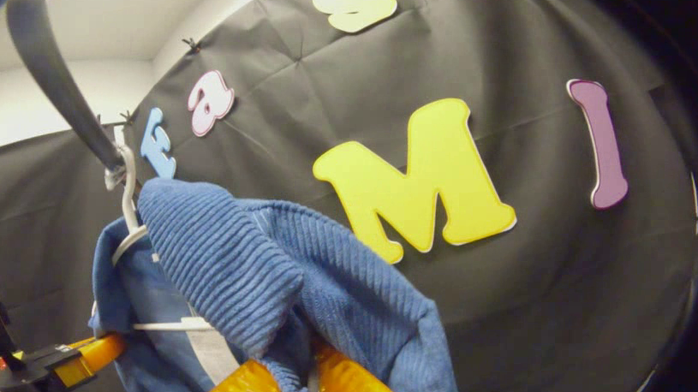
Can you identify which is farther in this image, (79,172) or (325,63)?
(79,172)

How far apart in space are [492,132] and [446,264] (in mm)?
296

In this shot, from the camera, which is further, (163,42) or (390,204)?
(163,42)

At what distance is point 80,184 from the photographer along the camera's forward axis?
724mm

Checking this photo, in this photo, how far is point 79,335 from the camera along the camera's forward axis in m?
0.56

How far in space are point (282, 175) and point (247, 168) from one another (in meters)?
0.12

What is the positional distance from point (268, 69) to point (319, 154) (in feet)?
1.11

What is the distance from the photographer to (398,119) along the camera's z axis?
0.52 m

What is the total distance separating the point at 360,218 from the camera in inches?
21.95

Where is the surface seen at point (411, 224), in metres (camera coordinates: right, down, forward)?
(0.122, 0.059, 0.516)

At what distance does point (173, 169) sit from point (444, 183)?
33.53 inches

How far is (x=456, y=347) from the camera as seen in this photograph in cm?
47.9

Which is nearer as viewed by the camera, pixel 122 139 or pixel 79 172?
pixel 79 172

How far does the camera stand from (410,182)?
51.1cm

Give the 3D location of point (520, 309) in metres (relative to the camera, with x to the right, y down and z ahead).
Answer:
(0.365, 0.234, 0.432)

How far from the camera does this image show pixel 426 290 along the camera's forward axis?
0.51 m

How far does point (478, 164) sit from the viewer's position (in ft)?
1.51

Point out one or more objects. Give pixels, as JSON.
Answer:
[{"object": "blue garment", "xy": [261, 279]}]
